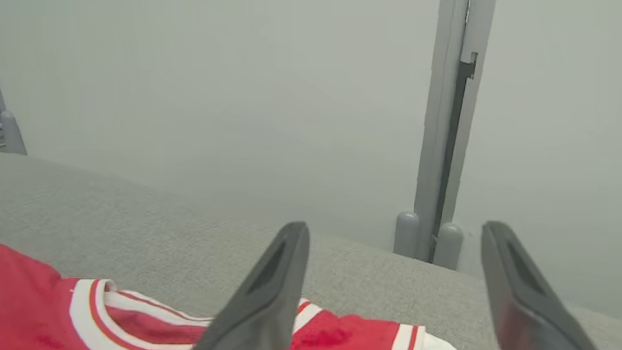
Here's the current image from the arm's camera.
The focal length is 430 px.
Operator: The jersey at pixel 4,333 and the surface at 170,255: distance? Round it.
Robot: 12 centimeters.
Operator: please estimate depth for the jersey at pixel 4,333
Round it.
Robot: 26 centimeters.
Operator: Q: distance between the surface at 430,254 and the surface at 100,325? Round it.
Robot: 53 centimeters.
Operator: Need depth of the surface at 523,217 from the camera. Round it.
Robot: 57 centimeters.
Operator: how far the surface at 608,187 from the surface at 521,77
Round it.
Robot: 19 centimeters.
